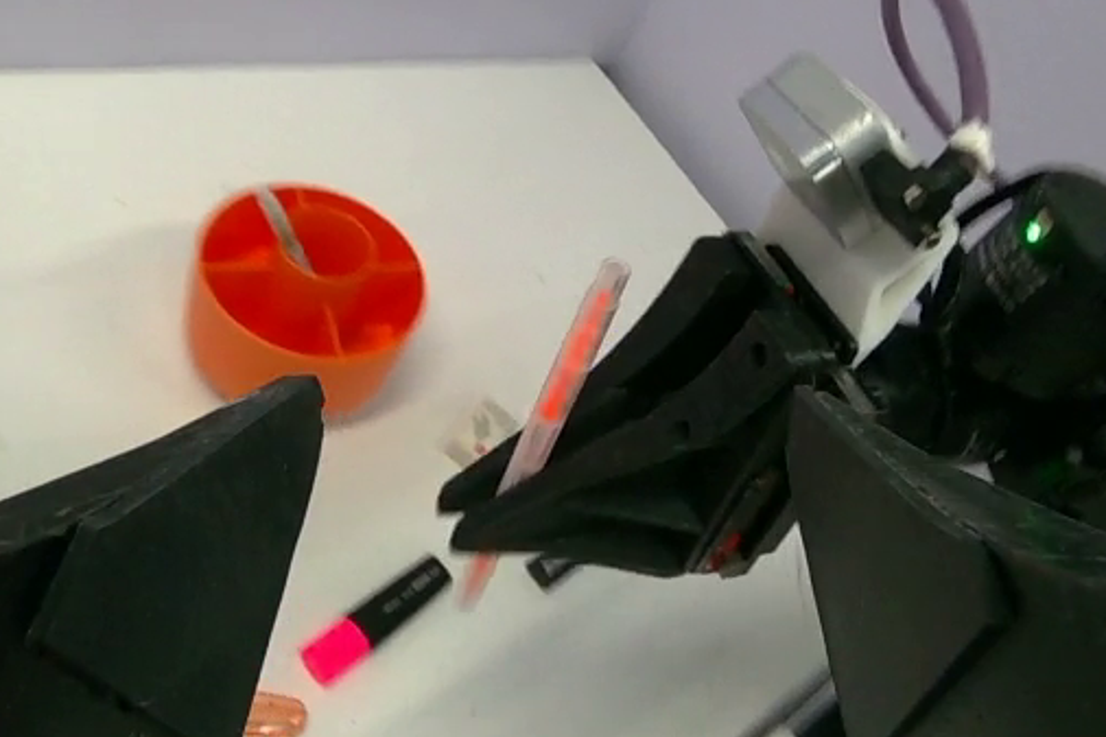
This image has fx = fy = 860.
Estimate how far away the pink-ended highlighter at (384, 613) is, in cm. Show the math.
Real size: about 10.4 cm
Endpoints: (309, 672), (443, 567)
Size in the image = sqrt((443 - 309)^2 + (672 - 567)^2) = 170 px
Distance from the camera = focal length * real size / size in the image = 860 * 10.4 / 170 = 52.6 cm
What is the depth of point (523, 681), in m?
0.551
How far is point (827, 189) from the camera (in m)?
0.221
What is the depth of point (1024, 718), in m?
0.071
